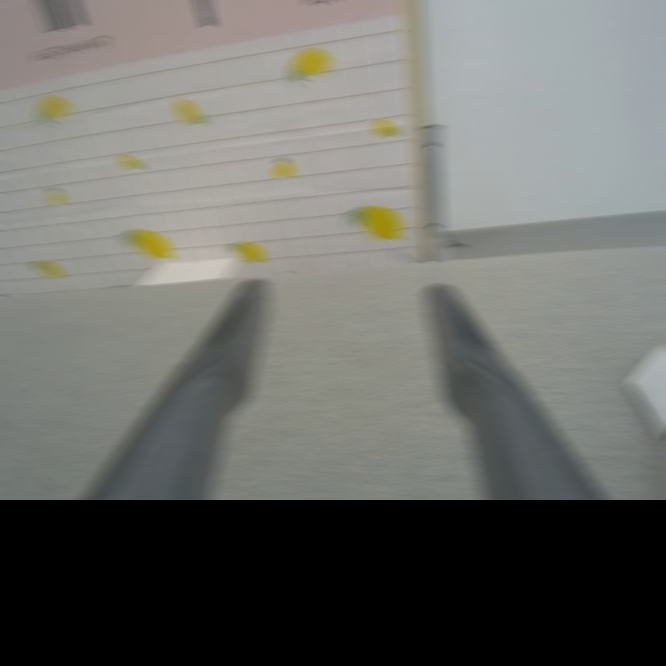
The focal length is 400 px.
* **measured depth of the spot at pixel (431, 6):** 35 inches.
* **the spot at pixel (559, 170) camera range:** 40 inches.
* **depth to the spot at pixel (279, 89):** 33 inches.
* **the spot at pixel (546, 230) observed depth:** 43 inches.
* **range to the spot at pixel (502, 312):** 13 inches.
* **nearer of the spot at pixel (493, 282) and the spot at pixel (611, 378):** The spot at pixel (611, 378).
